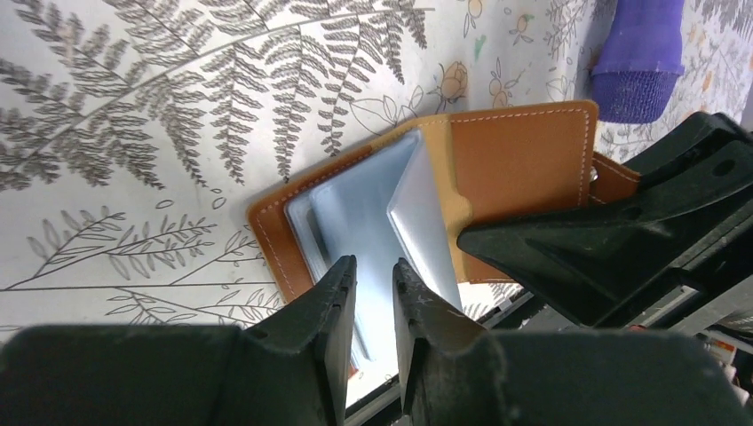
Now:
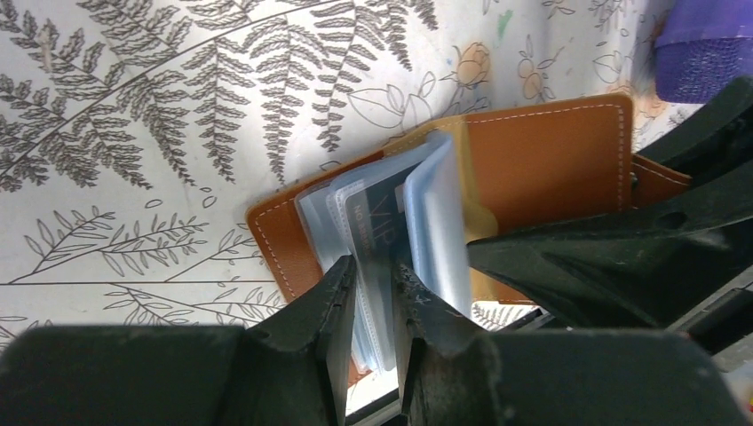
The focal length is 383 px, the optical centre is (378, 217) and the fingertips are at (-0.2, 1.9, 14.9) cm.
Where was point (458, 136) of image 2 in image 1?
[442, 133]
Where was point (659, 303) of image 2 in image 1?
[617, 282]
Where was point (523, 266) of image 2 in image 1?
[509, 251]
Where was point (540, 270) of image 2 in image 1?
[523, 254]
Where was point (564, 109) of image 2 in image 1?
[539, 112]
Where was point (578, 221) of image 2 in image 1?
[558, 212]
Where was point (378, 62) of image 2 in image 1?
[377, 75]
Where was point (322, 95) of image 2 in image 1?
[328, 102]
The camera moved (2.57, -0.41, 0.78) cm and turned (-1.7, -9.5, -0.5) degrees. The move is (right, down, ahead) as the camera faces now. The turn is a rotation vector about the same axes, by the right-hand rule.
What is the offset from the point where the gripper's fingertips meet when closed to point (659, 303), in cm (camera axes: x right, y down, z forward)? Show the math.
Same point in image 1: (617, 282)
Lens distortion: small
Corrected for the turn = (617, 282) rotated by (1.7, 9.5, 0.5) degrees = (714, 281)
Disparity in x = 714 − 659 = 55 px
Pixels from centre = 714 − 378 = 336 px
Depth = (focal length × move right − pixels from centre × move ahead) / disparity = (383 × 2.57 − 336 × 0.78) / 55 = (984.31 − 262.08) / 55 = 722.23 / 55 = 13.1 cm
Right of the camera = (x − centre x) × depth / focal length = (659 − 378) × 13.1 / 383 = 9.6 cm
Down from the camera = (y − centre y) × depth / focal length = (303 − 217) × 13.1 / 383 = 2.9 cm
From the fingertips = (right, down, depth) − fingertips = (9.6, 2.9, 13.1) − (-0.2, 1.9, 14.9) = (9.8, 1.0, -1.8) cm
Between the fingers? no
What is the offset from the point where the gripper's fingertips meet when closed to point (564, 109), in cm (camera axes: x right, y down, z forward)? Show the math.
Same point in image 1: (539, 112)
Lens distortion: small
Corrected for the turn = (539, 112) rotated by (1.7, 9.5, 0.5) degrees = (623, 91)
Disparity in x = 623 − 564 = 59 px
Pixels from centre = 623 − 378 = 245 px
Depth = (focal length × move right − pixels from centre × move ahead) / disparity = (383 × 2.57 − 245 × 0.78) / 59 = (984.31 − 191.1) / 59 = 793.21 / 59 = 13.4 cm
Right of the camera = (x − centre x) × depth / focal length = (564 − 378) × 13.4 / 383 = 6.5 cm
Down from the camera = (y − centre y) × depth / focal length = (109 − 217) × 13.4 / 383 = -3.8 cm
From the fingertips = (right, down, depth) − fingertips = (6.5, -3.8, 13.4) − (-0.2, 1.9, 14.9) = (6.7, -5.7, -1.5) cm
Between the fingers? no
